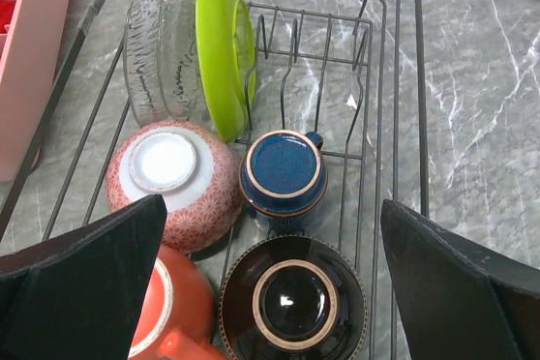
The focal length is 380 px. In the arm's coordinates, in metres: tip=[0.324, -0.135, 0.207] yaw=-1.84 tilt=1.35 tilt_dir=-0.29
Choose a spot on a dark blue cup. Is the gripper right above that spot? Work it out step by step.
Dark blue cup: pixel (283, 177)
Spot straight below the gripper: (267, 266)
Gap right in the picture ≈ 0.007 m
Gap up in the picture ≈ 0.052 m
Picture right, in the arm's axes = (cos(yaw), sin(yaw)) = (cos(-1.84), sin(-1.84)) = (-0.266, -0.964)
Picture up, in the arm's axes = (-sin(yaw), cos(yaw)) = (0.964, -0.266)
Move = gap right × picture right + gap up × picture up = 0.007 × (-0.266, -0.964) + 0.052 × (0.964, -0.266) = (0.048, -0.021) m
Target = tip + move = (0.324, -0.135) + (0.048, -0.021) = (0.372, -0.156) m
Length of the move = √(0.048² + (-0.021)²) = 0.052 m
Lined up (within 0.02 m)? 0.052 ≥ 0.02, so no
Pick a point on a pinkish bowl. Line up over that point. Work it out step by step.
Pinkish bowl: pixel (173, 159)
Spot straight below the gripper: (267, 266)
Gap right in the picture ≈ -0.071 m
Gap up in the picture ≈ 0.074 m
Picture right, in the arm's axes = (cos(yaw), sin(yaw)) = (cos(-1.84), sin(-1.84)) = (-0.266, -0.964)
Picture up, in the arm's axes = (-sin(yaw), cos(yaw)) = (0.964, -0.266)
Move = gap right × picture right + gap up × picture up = -0.071 × (-0.266, -0.964) + 0.074 × (0.964, -0.266) = (0.090, 0.049) m
Target = tip + move = (0.324, -0.135) + (0.090, 0.049) = (0.414, -0.086) m
Length of the move = √(0.090² + 0.049²) = 0.102 m
Already lined up (within 0.02 m)? 0.102 ≥ 0.02, so no
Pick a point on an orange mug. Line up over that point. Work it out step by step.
Orange mug: pixel (175, 323)
Spot straight below the gripper: (267, 266)
Gap right in the picture ≈ -0.047 m
Gap up in the picture ≈ -0.039 m
Picture right, in the arm's axes = (cos(yaw), sin(yaw)) = (cos(-1.84), sin(-1.84)) = (-0.266, -0.964)
Picture up, in the arm's axes = (-sin(yaw), cos(yaw)) = (0.964, -0.266)
Move = gap right × picture right + gap up × picture up = -0.047 × (-0.266, -0.964) + (-0.039) × (0.964, -0.266) = (-0.025, 0.056) m
Target = tip + move = (0.324, -0.135) + (-0.025, 0.056) = (0.299, -0.079) m
Length of the move = √((-0.025)² + 0.056²) = 0.061 m
Already lined up (within 0.02 m)? 0.061 ≥ 0.02, so no
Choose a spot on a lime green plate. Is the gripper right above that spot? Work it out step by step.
Lime green plate: pixel (225, 35)
Spot straight below the gripper: (267, 266)
Gap right in the picture ≈ -0.037 m
Gap up in the picture ≈ 0.148 m
Picture right, in the arm's axes = (cos(yaw), sin(yaw)) = (cos(-1.84), sin(-1.84)) = (-0.266, -0.964)
Picture up, in the arm's axes = (-sin(yaw), cos(yaw)) = (0.964, -0.266)
Move = gap right × picture right + gap up × picture up = -0.037 × (-0.266, -0.964) + 0.148 × (0.964, -0.266) = (0.153, -0.004) m
Target = tip + move = (0.324, -0.135) + (0.153, -0.004) = (0.477, -0.139) m
Length of the move = √(0.153² + (-0.004)²) = 0.153 m
Lined up (within 0.02 m)? 0.153 ≥ 0.02, so no
